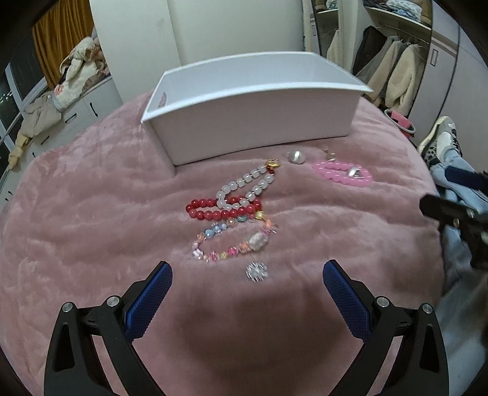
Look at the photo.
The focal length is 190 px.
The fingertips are 1.9in off the bed.
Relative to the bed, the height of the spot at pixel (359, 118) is 0.7in.
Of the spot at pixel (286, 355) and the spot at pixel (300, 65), the spot at pixel (286, 355) is lower.
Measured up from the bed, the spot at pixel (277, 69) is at 2.9in.
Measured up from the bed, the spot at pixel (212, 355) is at 0.0in.
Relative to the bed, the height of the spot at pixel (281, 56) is 4.0in.
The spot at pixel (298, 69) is 2.9in above the bed.
